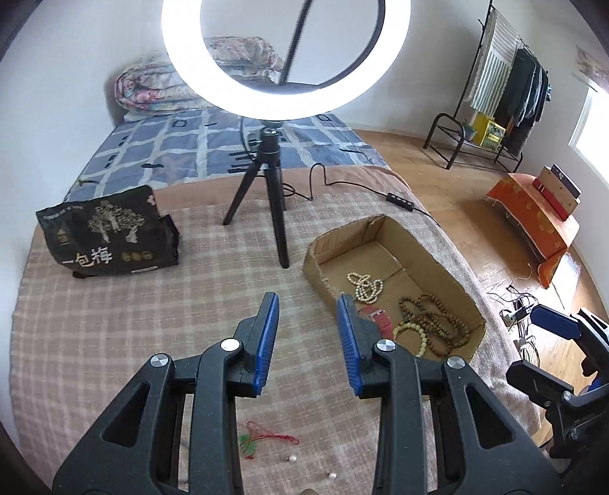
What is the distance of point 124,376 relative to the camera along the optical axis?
208 mm

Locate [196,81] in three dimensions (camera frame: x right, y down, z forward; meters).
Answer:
(-0.097, -0.147, 0.158)

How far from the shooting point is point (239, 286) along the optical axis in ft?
1.087

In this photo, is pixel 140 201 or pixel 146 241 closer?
pixel 140 201

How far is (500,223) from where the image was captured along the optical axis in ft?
3.929

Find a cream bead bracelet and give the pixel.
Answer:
(402, 326)

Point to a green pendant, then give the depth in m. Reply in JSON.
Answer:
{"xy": [267, 436], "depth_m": 0.202}

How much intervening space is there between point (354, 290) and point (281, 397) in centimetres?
18.7

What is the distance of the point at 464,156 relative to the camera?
1867 millimetres

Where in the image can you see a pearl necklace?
[365, 286]

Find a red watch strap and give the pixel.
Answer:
(381, 319)

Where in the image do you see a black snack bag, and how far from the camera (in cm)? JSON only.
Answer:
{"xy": [109, 232], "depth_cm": 24.9}

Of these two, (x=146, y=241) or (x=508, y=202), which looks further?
(x=508, y=202)

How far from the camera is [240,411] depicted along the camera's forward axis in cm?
22.1

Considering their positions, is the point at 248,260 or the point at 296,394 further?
the point at 248,260

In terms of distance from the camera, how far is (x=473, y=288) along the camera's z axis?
1.249 feet

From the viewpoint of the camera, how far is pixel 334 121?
0.889m

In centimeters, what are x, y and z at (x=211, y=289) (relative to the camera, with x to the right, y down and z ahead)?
(-13.4, 6.0, 32.1)

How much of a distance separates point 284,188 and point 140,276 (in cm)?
31.9

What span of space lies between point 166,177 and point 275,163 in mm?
352

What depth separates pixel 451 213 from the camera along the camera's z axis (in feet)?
3.719

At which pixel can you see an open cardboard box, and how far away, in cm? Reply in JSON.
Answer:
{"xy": [336, 244], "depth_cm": 36.3}

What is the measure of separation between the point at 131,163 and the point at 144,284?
0.450 m
